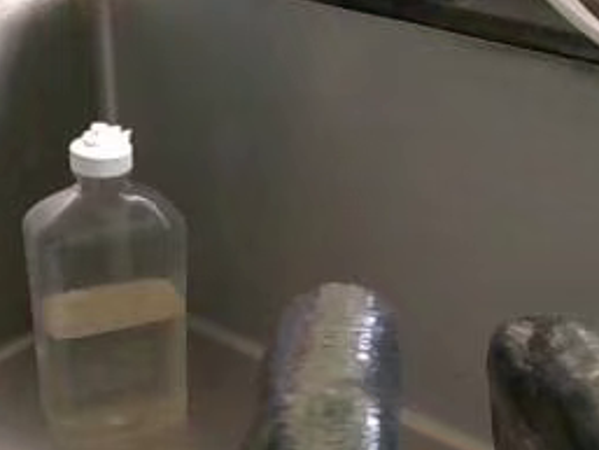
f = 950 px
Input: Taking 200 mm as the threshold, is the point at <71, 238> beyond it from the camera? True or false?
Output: true
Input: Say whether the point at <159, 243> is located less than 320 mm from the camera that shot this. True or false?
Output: false
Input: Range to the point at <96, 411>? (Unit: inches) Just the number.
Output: 19.6
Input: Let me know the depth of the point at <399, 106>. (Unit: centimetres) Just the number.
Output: 47.4
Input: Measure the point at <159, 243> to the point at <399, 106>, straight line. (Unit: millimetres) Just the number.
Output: 138
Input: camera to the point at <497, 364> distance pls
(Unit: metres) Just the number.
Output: 0.092
